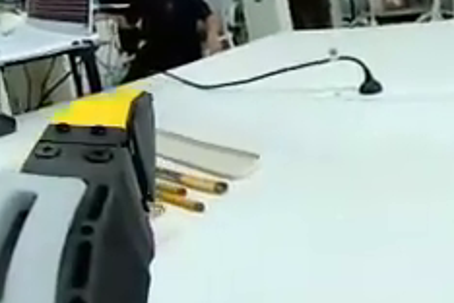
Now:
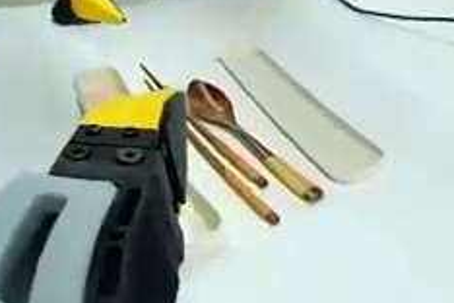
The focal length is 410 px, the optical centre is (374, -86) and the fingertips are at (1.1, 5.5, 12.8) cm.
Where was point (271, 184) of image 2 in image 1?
[188, 191]
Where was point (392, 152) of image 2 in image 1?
[265, 155]
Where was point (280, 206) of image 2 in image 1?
[200, 201]
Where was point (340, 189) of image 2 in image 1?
[237, 181]
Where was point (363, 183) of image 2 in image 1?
[252, 174]
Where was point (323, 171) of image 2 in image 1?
[221, 175]
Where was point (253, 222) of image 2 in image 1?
[185, 214]
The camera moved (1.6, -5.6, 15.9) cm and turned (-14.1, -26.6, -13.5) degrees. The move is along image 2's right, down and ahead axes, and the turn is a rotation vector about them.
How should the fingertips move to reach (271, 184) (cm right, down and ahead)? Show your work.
Same point in image 1: (188, 191)
Lens distortion: large, but it has little effect on this depth
With the camera's turn undone = (188, 191) rotated by (14.1, 26.6, 13.5) degrees = (361, 23)
Shift in y = 23 - 184 = -161 px
Pixels from centre = 23 - (-86) = 109 px
Depth = (focal length × move down - pixels from centre × move ahead) / shift = (410 × (-5.6) - 109 × 15.9) / (-161) = (-2296 - 1733.1) / (-161) = -4029.1 / (-161) = 25.0 cm
Right of the camera ≈ -7.7 cm
Down from the camera ≈ 20.1 cm
From the fingertips = (right, down, depth) - fingertips = (-7.7, 20.1, 25.0) - (1.1, 5.5, 12.8) = (-8.8, 14.6, 12.2) cm
Between the fingers? no
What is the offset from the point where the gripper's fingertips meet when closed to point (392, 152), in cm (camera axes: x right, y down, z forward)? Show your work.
Same point in image 1: (265, 155)
Lens distortion: large, but it has little effect on this depth
With the camera's turn undone = (265, 155) rotated by (14.1, 26.6, 13.5) degrees = (424, 22)
Shift in y = 22 - 152 = -130 px
Pixels from centre = 22 - (-86) = 108 px
Depth = (focal length × move down - pixels from centre × move ahead) / shift = (410 × (-5.6) - 108 × 15.9) / (-130) = (-2296 - 1717.2) / (-130) = -4013.2 / (-130) = 30.9 cm
Right of the camera ≈ 1.5 cm
Down from the camera ≈ 20.4 cm
From the fingertips = (right, down, depth) - fingertips = (1.5, 20.4, 30.9) - (1.1, 5.5, 12.8) = (0.4, 14.9, 18.1) cm
Between the fingers? no
